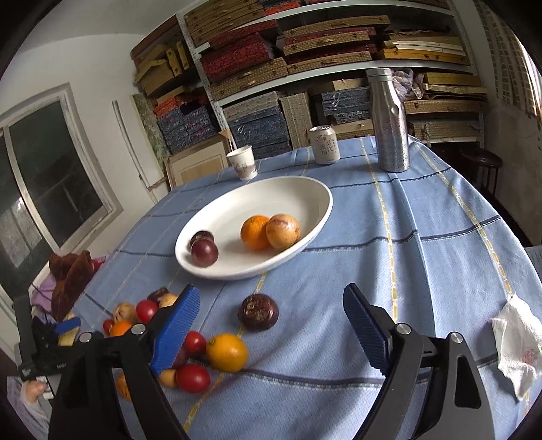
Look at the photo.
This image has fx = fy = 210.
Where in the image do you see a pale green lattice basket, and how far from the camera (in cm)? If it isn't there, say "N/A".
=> N/A
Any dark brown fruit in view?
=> yes
